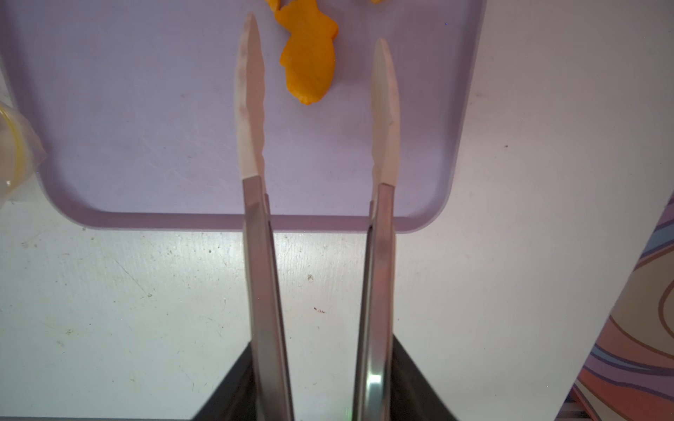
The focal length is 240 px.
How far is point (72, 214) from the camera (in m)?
0.184
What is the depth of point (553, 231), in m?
0.222
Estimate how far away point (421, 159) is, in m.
0.193
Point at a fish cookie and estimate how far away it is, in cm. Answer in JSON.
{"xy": [310, 69], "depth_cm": 15.0}
